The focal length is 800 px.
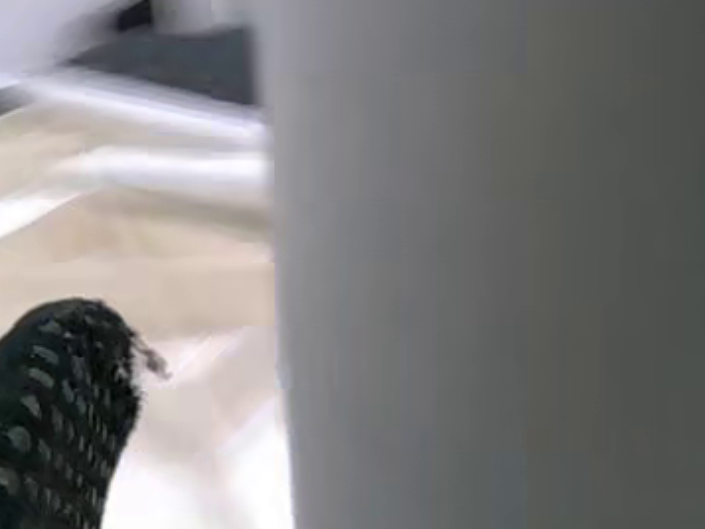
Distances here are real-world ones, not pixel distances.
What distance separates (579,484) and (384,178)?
0.021 metres

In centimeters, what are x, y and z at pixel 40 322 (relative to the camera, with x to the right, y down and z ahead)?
(-3.4, 0.6, 8.3)

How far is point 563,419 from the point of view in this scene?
0.045m

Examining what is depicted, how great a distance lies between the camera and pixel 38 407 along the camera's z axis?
70mm

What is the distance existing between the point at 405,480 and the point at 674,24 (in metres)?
0.030

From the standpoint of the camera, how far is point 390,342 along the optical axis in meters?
0.046

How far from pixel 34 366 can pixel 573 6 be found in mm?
59

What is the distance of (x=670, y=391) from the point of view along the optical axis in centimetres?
4.4

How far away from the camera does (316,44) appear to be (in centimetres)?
4.2

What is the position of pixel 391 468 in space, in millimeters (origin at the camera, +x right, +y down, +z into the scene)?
(2, 13, 51)

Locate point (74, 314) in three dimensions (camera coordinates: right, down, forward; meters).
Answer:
(-0.031, 0.006, 0.086)

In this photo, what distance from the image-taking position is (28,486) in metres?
0.064

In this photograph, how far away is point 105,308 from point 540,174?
2.60 inches

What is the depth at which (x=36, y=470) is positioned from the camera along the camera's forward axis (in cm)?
6.5

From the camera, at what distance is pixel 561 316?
4.1 centimetres

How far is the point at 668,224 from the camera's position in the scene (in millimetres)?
39

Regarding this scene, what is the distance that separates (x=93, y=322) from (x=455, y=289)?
0.187ft
